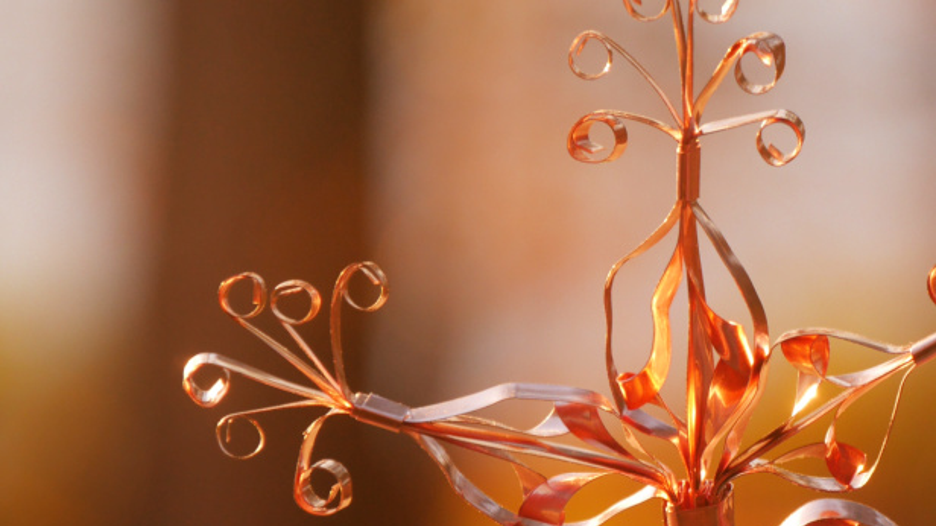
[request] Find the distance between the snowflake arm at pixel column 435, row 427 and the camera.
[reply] About 8.7 in
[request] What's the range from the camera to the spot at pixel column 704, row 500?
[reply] About 8.6 in
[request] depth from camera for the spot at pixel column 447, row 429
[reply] About 8.6 in
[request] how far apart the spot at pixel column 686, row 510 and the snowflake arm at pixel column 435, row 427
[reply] About 1.2 in
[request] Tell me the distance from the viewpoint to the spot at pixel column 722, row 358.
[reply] About 8.5 in
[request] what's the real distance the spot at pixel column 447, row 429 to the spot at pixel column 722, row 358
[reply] About 1.3 in
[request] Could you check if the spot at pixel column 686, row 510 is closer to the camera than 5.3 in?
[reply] No
